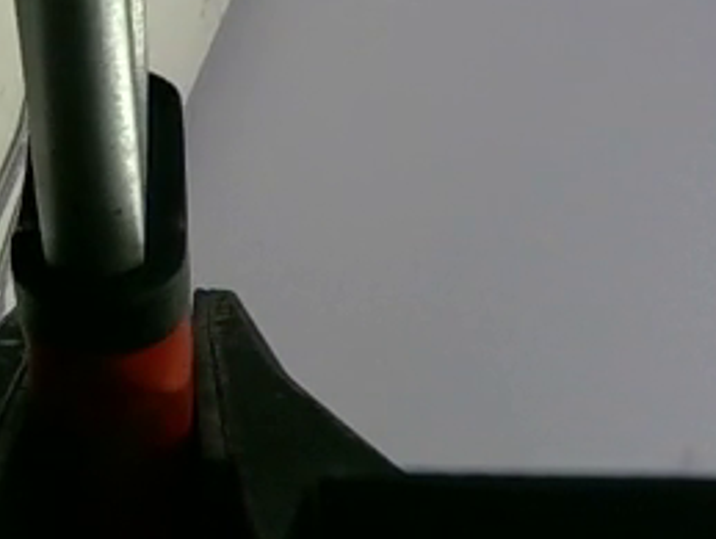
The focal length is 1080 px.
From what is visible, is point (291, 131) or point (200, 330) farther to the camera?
point (291, 131)

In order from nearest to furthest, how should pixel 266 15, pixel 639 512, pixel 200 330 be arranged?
pixel 639 512 < pixel 200 330 < pixel 266 15

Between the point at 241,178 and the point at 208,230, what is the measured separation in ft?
0.173

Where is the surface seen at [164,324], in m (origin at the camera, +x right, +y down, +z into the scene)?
(-0.016, 0.005, 0.089)

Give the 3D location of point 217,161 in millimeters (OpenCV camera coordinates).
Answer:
(-120, -91, 908)

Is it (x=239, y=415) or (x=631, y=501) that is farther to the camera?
(x=239, y=415)

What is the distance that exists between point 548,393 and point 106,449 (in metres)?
0.859

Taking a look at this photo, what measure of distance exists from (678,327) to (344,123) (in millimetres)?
317

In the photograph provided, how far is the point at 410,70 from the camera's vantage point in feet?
2.998

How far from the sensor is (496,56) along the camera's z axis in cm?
91.7

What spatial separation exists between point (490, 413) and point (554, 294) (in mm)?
111

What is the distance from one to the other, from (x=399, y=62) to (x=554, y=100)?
0.427ft

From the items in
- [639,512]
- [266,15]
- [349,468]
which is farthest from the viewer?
[266,15]

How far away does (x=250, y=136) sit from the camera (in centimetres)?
90.9

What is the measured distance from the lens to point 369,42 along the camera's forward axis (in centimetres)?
91.1

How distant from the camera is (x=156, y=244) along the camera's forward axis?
89 mm

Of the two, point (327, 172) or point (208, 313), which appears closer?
point (208, 313)

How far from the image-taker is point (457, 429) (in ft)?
3.044

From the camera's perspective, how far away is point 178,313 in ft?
0.298

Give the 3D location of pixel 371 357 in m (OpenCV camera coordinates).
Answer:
(0.009, 0.072, 0.922)

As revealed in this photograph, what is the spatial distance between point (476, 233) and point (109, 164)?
84.9cm

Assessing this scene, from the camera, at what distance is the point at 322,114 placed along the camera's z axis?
911 millimetres

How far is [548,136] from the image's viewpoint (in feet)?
3.025
